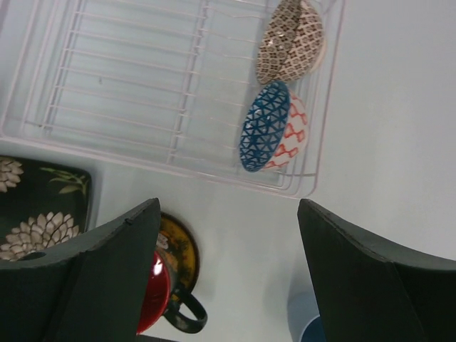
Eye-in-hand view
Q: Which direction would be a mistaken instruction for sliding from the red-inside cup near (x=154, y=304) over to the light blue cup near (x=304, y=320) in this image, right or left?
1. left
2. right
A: 1. left
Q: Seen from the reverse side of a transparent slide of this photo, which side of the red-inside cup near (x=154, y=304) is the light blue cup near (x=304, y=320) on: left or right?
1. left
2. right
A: 1. left
